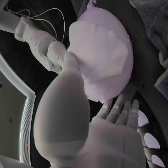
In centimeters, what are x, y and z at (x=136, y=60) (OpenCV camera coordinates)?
(12.2, -4.6, 10.9)

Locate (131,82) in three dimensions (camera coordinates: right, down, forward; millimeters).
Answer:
(146, -5, 159)

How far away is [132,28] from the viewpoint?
85mm

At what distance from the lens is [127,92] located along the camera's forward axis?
0.193 meters

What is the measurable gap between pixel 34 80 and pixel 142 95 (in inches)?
68.27

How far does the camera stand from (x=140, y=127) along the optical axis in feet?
0.490

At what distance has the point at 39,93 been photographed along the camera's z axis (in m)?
1.367

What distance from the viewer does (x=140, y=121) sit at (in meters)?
0.143

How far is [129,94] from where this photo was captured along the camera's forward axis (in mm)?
188

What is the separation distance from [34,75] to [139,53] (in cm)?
162.7

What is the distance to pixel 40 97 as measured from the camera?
1.239 meters

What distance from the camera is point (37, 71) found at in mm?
1131

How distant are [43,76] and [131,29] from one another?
154.2 cm

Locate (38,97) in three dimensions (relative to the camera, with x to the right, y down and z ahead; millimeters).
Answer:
(-1137, 241, 1305)

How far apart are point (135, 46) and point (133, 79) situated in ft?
0.260

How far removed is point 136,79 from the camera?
12.9cm

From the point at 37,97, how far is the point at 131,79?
68.87 inches
